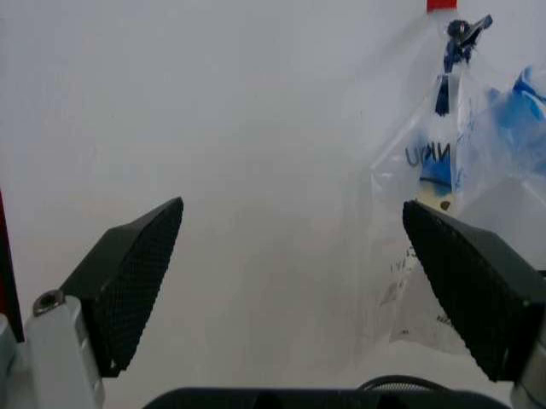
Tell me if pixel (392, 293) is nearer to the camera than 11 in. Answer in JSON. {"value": false}
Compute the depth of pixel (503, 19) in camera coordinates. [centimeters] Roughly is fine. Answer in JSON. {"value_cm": 47}
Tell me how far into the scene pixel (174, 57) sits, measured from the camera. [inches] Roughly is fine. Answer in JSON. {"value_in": 19}
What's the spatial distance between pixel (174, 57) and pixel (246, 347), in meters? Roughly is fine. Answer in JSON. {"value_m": 0.44}
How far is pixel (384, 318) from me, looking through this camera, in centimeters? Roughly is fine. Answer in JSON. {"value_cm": 56}
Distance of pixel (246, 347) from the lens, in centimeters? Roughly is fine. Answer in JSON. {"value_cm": 57}
